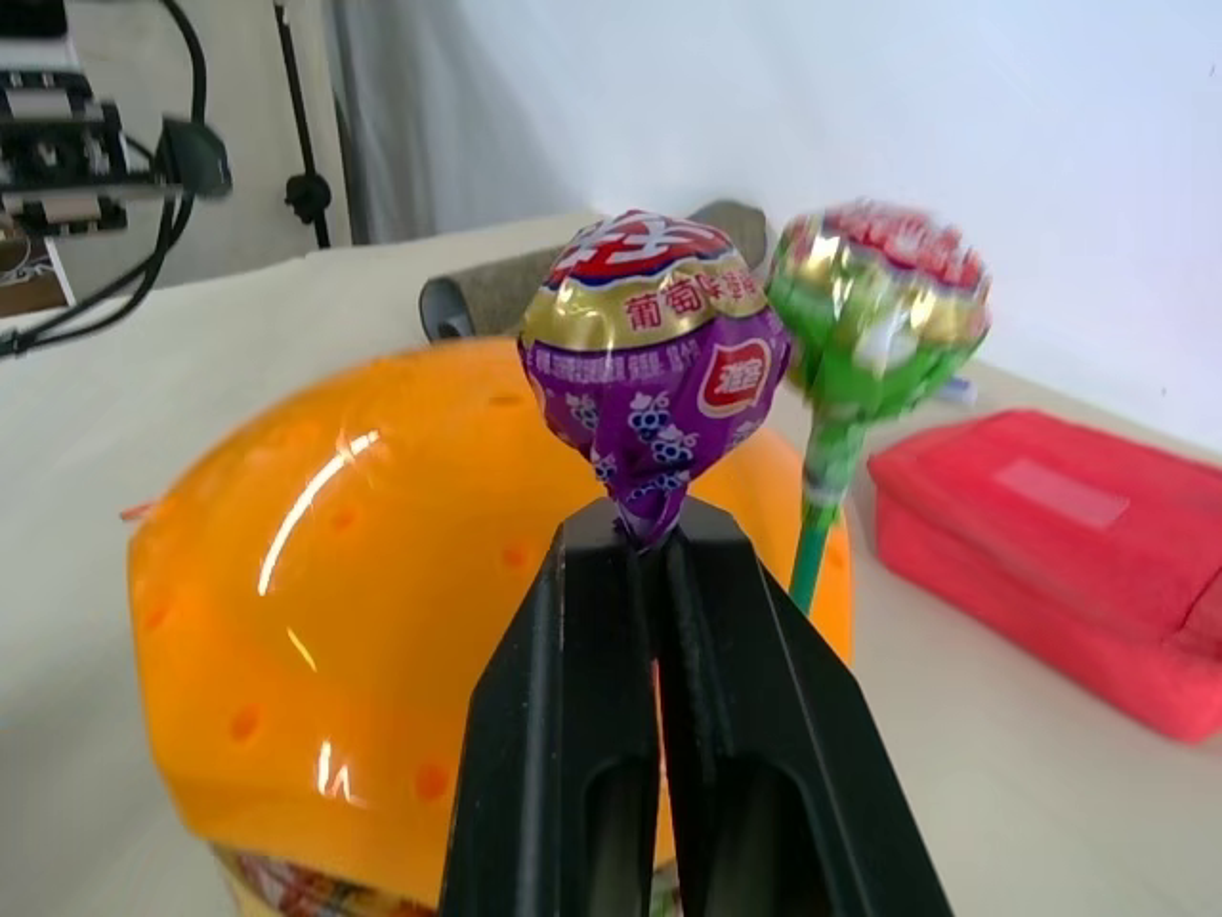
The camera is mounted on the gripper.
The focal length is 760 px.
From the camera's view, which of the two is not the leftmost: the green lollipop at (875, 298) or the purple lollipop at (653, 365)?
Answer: the green lollipop
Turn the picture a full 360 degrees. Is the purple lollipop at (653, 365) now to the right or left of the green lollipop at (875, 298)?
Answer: left
